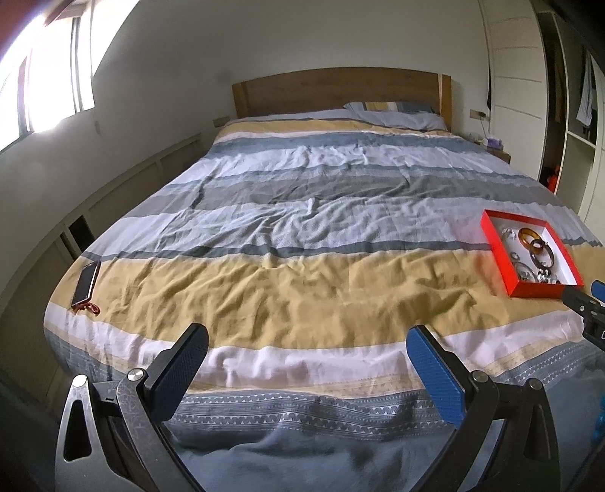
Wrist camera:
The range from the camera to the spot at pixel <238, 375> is 9 inches.
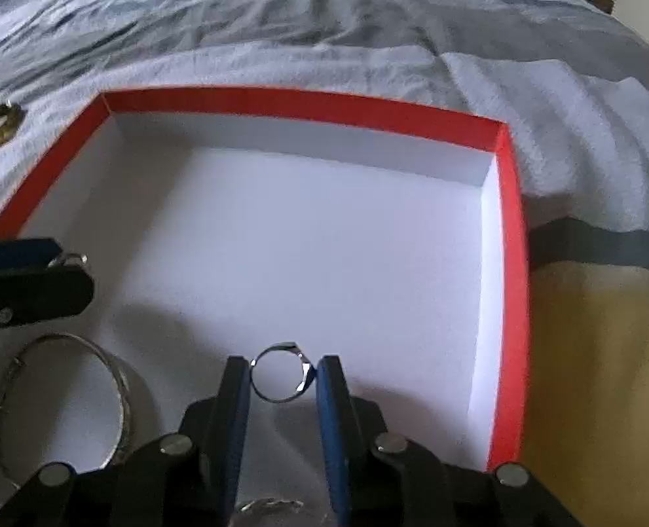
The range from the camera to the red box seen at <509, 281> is 5 inches.
